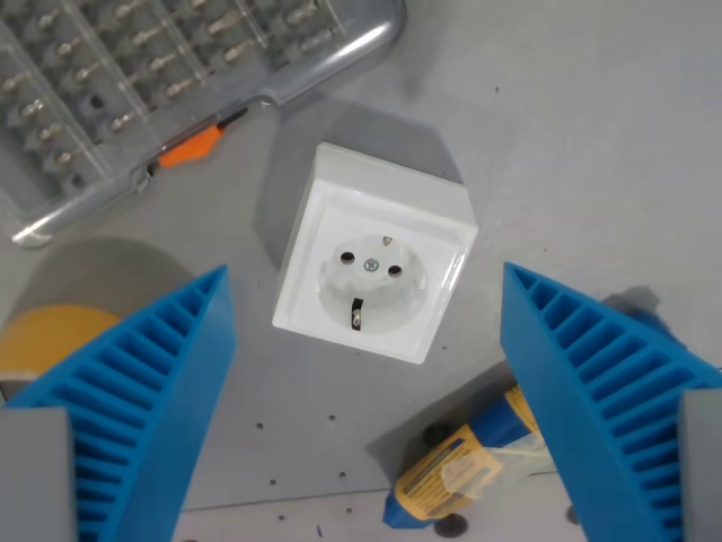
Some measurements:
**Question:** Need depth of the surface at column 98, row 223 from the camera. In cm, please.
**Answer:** About 28.6 cm

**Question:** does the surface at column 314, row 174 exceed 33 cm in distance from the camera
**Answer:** No

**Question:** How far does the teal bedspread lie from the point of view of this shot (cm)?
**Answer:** Teal bedspread not found

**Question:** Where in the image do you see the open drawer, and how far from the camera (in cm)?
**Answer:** Not in view

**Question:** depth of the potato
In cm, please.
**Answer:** Not in the image

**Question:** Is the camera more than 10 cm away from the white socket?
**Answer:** Yes

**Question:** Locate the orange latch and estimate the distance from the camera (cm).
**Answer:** column 191, row 147, 25.4 cm

